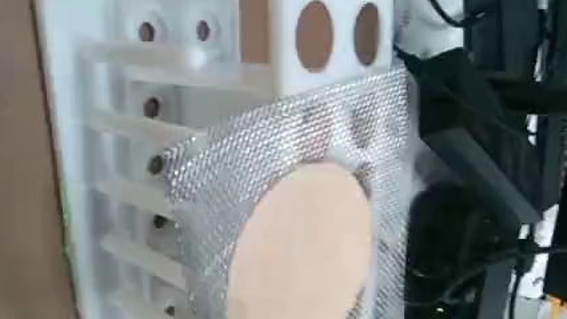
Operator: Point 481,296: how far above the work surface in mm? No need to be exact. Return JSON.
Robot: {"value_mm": 46}
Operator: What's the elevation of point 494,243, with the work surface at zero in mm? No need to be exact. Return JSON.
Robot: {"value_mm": 36}
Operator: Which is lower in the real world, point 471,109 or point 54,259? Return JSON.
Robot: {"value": "point 54,259"}
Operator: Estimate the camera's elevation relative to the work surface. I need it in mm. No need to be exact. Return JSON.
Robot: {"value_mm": 207}
